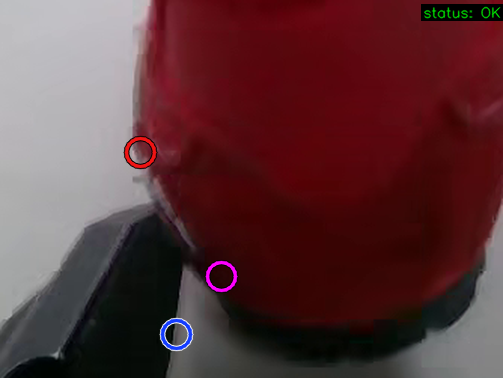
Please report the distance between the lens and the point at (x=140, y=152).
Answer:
7.9 cm.
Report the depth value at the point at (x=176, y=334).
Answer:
9.8 cm.
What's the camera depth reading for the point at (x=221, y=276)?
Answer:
8.3 cm.
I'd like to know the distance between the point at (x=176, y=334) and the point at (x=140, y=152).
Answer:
3.4 cm.
